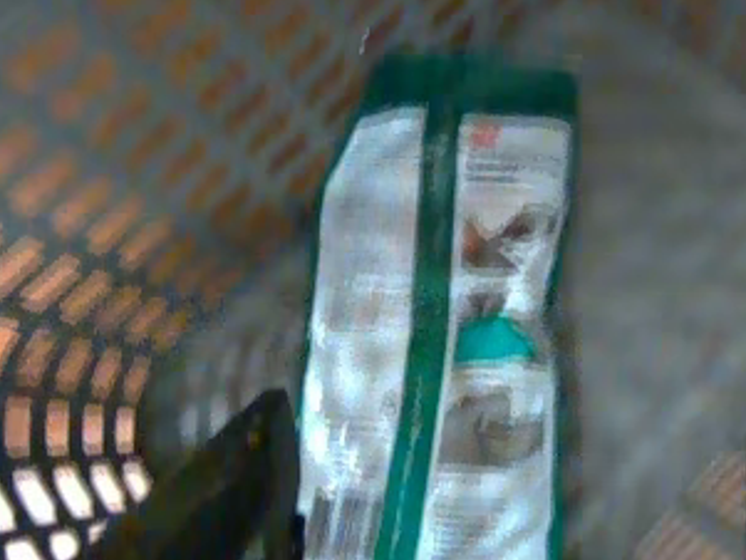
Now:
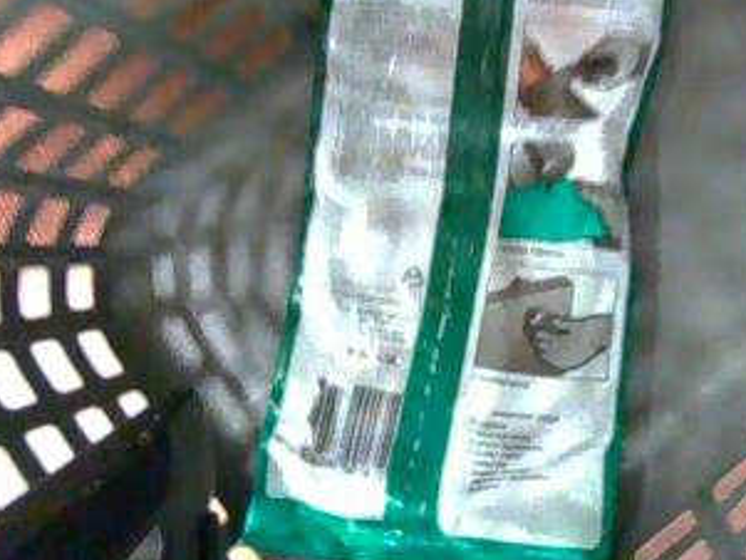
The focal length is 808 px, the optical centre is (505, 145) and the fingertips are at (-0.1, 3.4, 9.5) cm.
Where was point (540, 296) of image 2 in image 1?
[486, 407]
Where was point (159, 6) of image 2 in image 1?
[202, 206]
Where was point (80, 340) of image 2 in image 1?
[124, 474]
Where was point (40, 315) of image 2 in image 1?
[96, 453]
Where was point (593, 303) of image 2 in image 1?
[527, 408]
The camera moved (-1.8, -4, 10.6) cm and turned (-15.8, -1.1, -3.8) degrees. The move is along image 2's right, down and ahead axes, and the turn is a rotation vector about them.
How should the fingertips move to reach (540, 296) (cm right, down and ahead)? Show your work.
In image 1: (486, 407)
Lens distortion: small
With the camera's turn undone = (486, 407) rotated by (15.8, 1.1, 3.8) degrees = (493, 174)
Disparity in y = 174 - 296 = -122 px
Pixels from centre = 174 - 145 = 29 px
Depth = (focal length * move down - pixels from centre * move ahead) / disparity = (808 * (-4) - 29 * 10.6) / (-122) = (-3232 - 307.4) / (-122) = -3539.4 / (-122) = 29.0 cm
Right of the camera = (x - centre x) * depth / focal length = (540 - 505) * 29.0 / 808 = 1.3 cm
Down from the camera = (y - centre y) * depth / focal length = (296 - 145) * 29.0 / 808 = 5.4 cm
Offset = (right, down, depth) - fingertips = (1.3, 5.4, 29.0) - (-0.1, 3.4, 9.5) = (1.4, 2.0, 19.5) cm
Between the fingers? no
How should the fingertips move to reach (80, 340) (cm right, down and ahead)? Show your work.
In image 1: (124, 474)
Lens distortion: small
With the camera's turn undone = (124, 474) rotated by (15.8, 1.1, 3.8) degrees = (154, 211)
Disparity in y = 211 - 340 = -129 px
Pixels from centre = 211 - 145 = 66 px
Depth = (focal length * move down - pixels from centre * move ahead) / disparity = (808 * (-4) - 66 * 10.6) / (-129) = (-3232 - 699.6) / (-129) = -3931.6 / (-129) = 30.5 cm
Right of the camera ≈ -16.2 cm
Down from the camera ≈ 7.4 cm
Offset = (right, down, depth) - fingertips = (-16.2, 7.4, 30.5) - (-0.1, 3.4, 9.5) = (-16.1, 4.0, 21.0) cm
Between the fingers? no
